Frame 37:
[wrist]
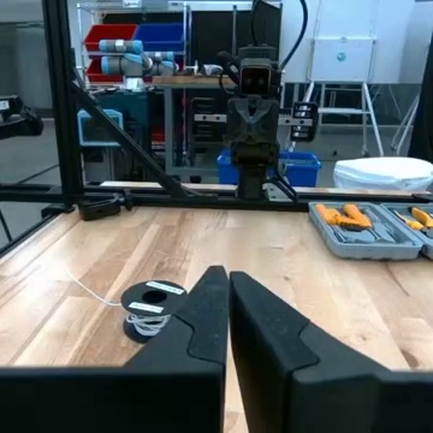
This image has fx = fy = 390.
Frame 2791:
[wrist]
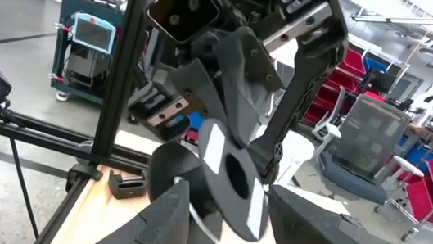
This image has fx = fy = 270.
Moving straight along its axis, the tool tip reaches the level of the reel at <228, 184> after 2.5 cm.
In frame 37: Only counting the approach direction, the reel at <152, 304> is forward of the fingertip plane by 22.9 cm.
